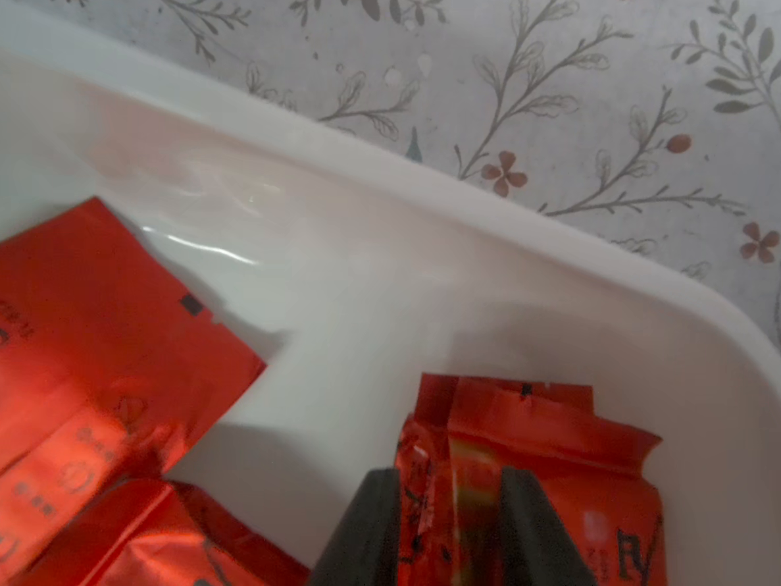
> Let me know the depth of the bag @ (x=47, y=371).
approx. 4.0 in
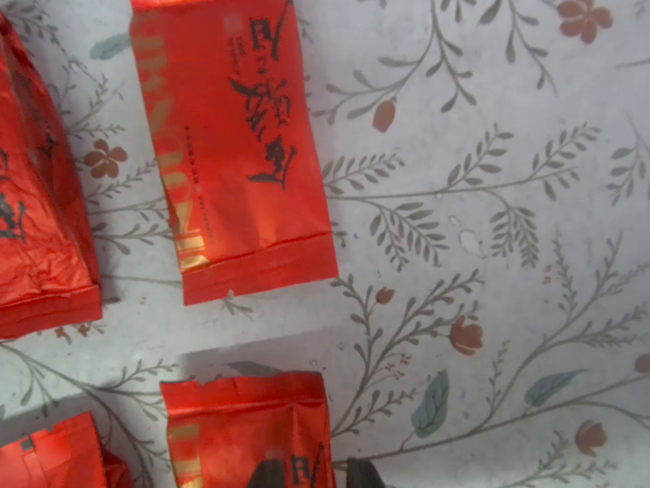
> Let me know the depth of the bag @ (x=215, y=37).
approx. 4.4 in
